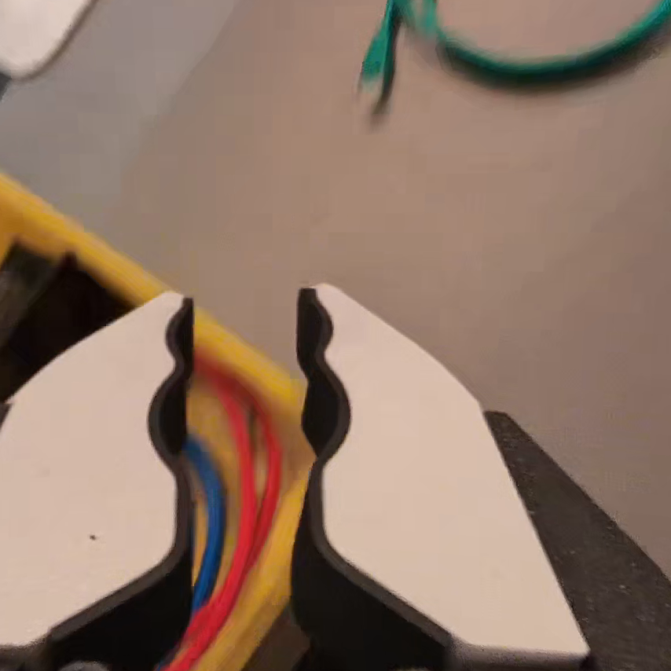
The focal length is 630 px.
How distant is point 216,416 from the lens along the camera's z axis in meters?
0.307

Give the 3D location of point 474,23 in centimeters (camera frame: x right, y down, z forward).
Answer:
(6.6, -15.8, 33.2)

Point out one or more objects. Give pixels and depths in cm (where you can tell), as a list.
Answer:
- blue cord (216, 513)
- grey tabletop (562, 320): 28.2 cm

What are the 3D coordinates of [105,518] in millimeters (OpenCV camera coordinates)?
(-28, 22, 73)

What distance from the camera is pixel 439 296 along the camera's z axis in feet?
0.980

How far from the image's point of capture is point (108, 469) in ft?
0.260

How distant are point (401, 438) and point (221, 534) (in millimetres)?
182

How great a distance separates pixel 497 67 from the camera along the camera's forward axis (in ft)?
1.021

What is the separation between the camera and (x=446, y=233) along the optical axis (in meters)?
0.306

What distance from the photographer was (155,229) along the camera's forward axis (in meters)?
0.353

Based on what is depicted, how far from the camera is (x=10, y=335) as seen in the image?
259mm

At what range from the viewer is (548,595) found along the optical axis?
0.235 ft
